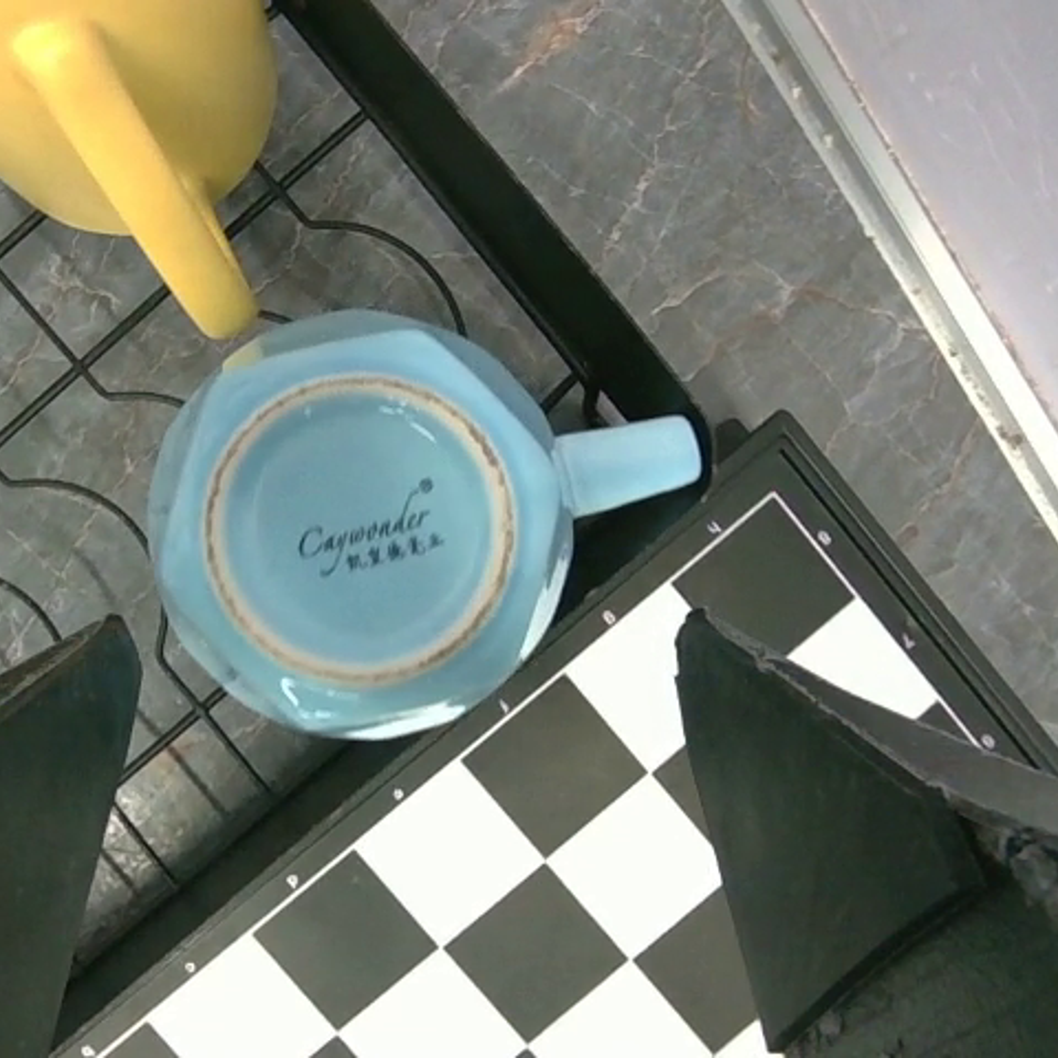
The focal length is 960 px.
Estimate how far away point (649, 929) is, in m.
0.249
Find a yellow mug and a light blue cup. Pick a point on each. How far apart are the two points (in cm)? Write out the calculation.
Yellow mug: at (104, 98), depth ≈ 16.8 cm
Light blue cup: at (369, 497), depth ≈ 14.4 cm
Difference across the image ≈ 8.6 cm
Depth difference = 16.8 - 14.4 = 2.4 cm
Straight-line distance = √(difference across the image² + depth difference²) = √(8.6² + 2.4²) = 8.9 cm
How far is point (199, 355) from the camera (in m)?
0.253
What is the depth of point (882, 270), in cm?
28.0
